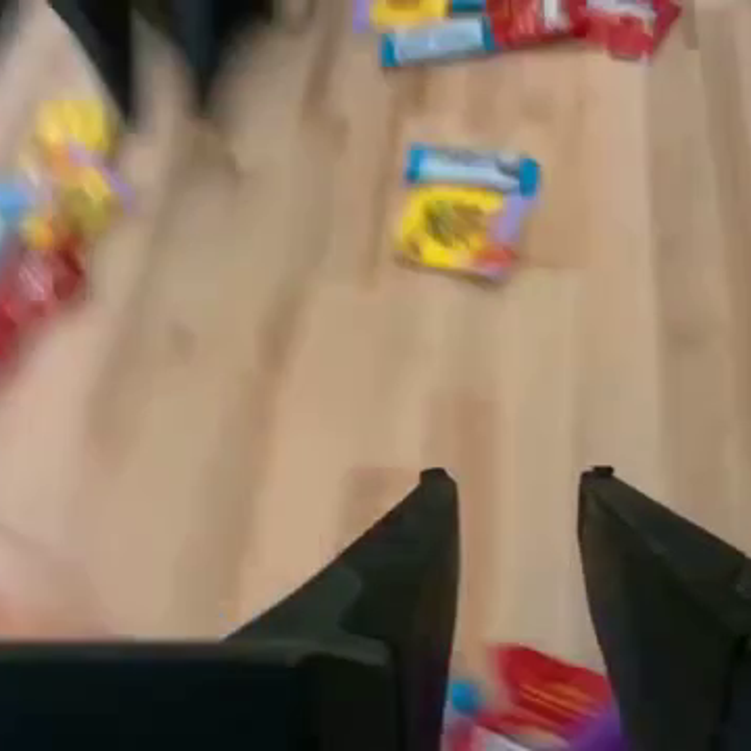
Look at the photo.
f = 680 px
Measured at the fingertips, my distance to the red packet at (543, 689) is 247 millimetres.
